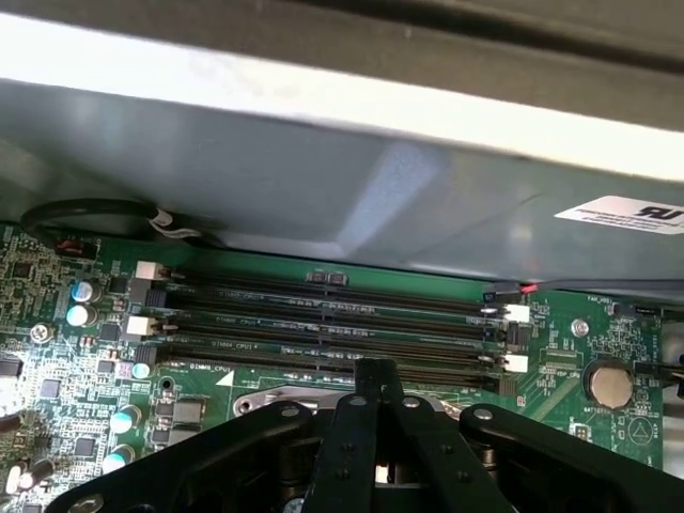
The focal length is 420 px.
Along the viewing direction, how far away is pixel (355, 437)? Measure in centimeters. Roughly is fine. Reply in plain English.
The distance between the lens and pixel (355, 437) is 9 centimeters.
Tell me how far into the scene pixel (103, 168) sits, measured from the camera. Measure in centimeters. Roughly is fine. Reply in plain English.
The range from the camera to pixel (103, 168) is 10 centimeters.
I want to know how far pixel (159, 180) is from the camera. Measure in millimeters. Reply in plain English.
Measured from the camera, pixel (159, 180) is 107 millimeters away.
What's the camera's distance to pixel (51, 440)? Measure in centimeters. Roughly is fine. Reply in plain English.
The estimated depth of pixel (51, 440) from the camera is 16 centimeters.
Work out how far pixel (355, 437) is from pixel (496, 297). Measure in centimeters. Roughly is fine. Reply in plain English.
The estimated distance from pixel (496, 297) to pixel (355, 437) is 11 centimeters.
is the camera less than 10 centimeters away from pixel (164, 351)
No
